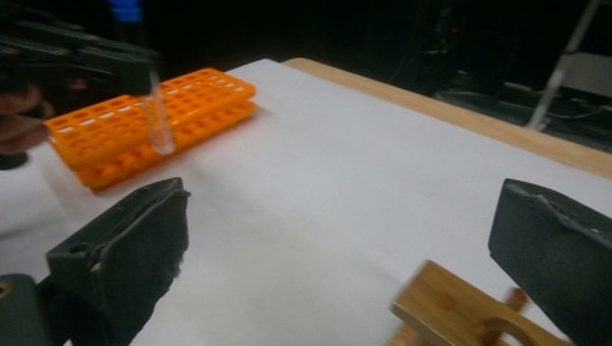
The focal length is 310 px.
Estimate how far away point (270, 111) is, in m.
0.483
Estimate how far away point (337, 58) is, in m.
1.655
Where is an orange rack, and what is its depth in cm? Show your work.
Position in the image: (98, 139)
Edges: (62, 158), (253, 96)
Span in the image = √((253 - 62)² + (158 - 96)²) = 201 px
Actual span ≈ 23.1 cm
Distance from the camera = focal length · actual span / span in the image = 310 · 23.1 / 201 = 35.6 cm
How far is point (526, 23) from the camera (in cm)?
133.9
